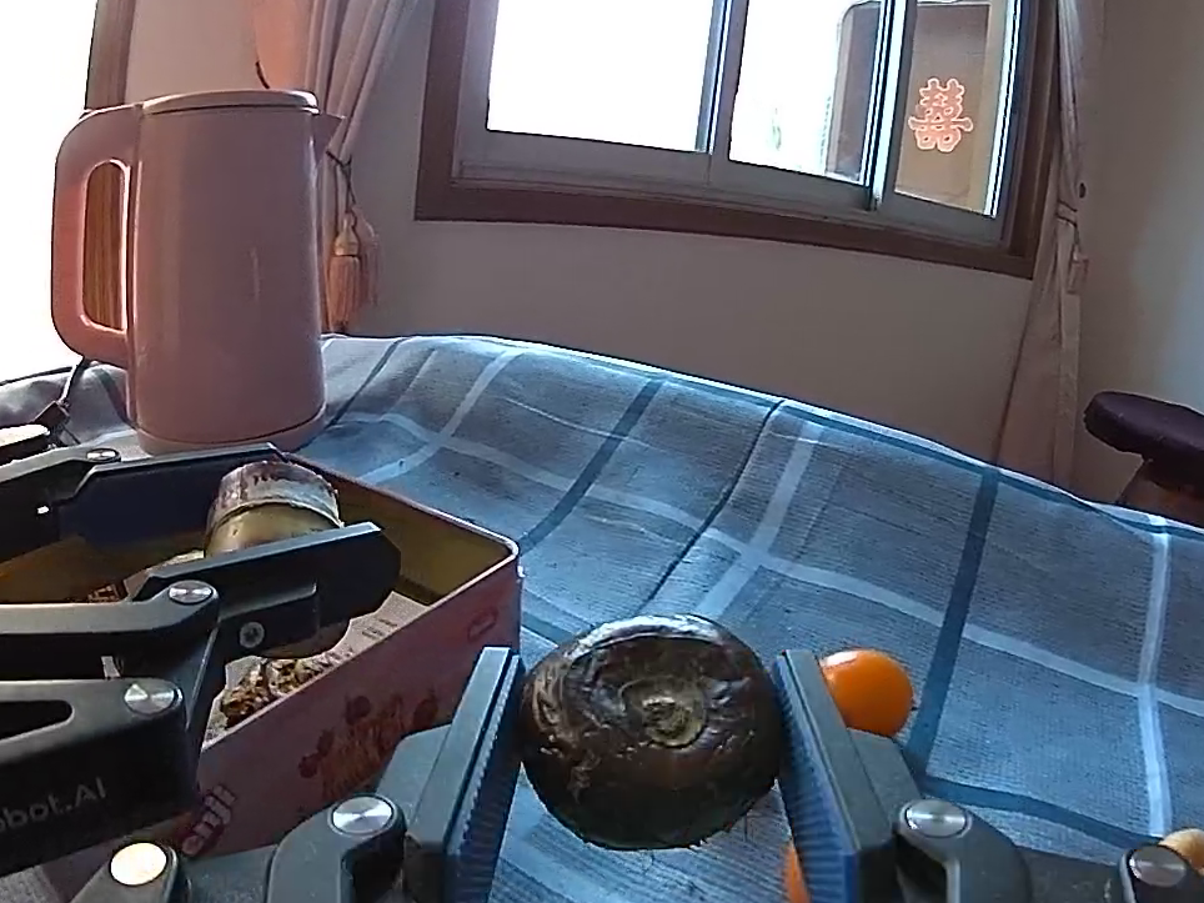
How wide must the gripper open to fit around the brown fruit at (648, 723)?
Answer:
~1.4 inches
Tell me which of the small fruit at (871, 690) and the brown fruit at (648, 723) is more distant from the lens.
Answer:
the small fruit
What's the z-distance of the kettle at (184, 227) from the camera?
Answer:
~15.0 inches
